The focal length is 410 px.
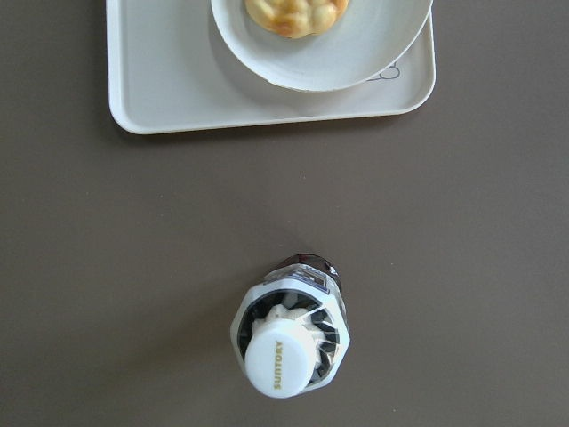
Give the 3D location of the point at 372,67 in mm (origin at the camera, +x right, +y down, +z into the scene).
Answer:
(78, -129, 367)

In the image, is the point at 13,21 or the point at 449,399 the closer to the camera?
the point at 449,399

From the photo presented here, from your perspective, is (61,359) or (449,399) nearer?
(449,399)

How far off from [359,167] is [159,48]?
0.23 meters

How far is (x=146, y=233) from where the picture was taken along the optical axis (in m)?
0.40

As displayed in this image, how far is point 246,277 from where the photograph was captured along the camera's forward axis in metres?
0.39

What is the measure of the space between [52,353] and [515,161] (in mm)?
478

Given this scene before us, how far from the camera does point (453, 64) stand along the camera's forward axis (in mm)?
375

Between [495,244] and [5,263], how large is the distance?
0.48 meters

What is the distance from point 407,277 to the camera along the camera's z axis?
374mm

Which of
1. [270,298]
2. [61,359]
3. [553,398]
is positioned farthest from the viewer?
[61,359]

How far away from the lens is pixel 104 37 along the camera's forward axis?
414mm

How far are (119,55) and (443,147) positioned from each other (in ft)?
1.06

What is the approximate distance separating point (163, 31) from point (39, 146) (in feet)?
0.56

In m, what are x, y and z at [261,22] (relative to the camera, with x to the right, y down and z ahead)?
(-0.022, -0.172, 0.374)

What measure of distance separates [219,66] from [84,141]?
0.511ft

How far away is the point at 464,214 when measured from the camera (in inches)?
14.58

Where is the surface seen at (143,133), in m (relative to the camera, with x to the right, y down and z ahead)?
(-0.137, -0.075, 0.395)

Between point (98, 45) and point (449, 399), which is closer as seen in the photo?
point (449, 399)

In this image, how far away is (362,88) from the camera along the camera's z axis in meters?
0.38

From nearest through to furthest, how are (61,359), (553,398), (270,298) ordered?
(270,298) < (553,398) < (61,359)

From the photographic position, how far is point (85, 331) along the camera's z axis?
406 mm

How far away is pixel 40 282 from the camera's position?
413 mm
